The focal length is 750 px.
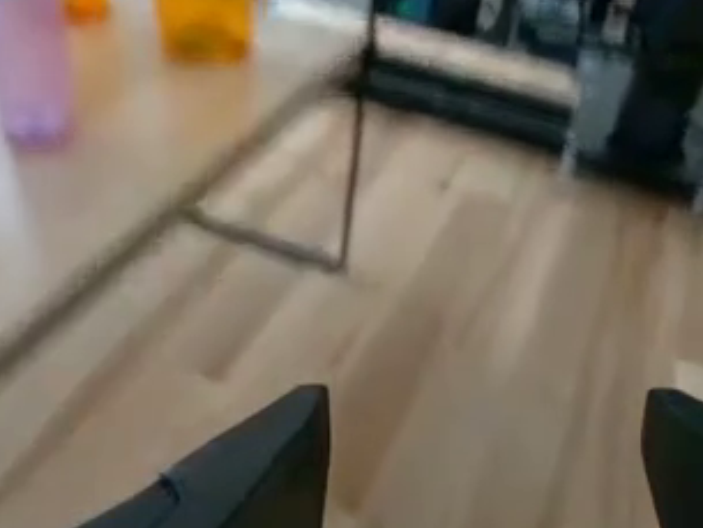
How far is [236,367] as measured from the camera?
1.288 feet

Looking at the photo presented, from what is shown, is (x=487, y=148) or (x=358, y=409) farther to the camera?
(x=487, y=148)

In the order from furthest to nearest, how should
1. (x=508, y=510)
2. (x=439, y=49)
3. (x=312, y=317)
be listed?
(x=439, y=49) → (x=312, y=317) → (x=508, y=510)

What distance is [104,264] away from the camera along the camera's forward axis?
0.225m

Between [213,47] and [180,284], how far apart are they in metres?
0.155

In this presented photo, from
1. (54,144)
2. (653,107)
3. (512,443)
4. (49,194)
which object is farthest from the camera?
(653,107)

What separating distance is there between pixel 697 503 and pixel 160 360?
1.113ft

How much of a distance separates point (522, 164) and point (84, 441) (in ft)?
1.269

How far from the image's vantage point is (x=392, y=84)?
2.148 ft

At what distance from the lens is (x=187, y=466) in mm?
78

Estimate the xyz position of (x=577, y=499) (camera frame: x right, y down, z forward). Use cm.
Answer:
(10.7, 11.1, 33.9)

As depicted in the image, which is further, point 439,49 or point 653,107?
point 439,49

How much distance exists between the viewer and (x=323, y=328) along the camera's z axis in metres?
0.421

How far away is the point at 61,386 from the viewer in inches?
14.77

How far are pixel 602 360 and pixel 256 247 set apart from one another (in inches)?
8.70

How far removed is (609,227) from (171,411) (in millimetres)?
333

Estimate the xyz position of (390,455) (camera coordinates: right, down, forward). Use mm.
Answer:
(19, 92, 354)

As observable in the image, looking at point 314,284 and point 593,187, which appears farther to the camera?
point 593,187

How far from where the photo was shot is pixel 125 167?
263mm

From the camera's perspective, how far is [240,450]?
0.269ft

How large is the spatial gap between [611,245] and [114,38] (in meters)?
0.343

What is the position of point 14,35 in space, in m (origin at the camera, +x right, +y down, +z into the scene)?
(-0.105, -0.071, 0.249)

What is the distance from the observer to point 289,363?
398mm
